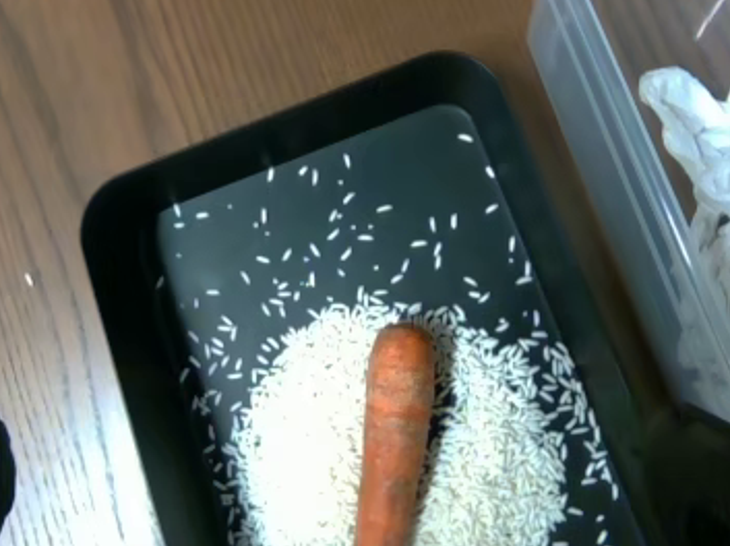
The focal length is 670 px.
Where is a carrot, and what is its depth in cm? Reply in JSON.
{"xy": [402, 371], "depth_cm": 26.6}
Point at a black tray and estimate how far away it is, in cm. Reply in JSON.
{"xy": [391, 120], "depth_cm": 31.0}
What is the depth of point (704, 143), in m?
0.268
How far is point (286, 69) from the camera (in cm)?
32.6
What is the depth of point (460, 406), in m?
0.286
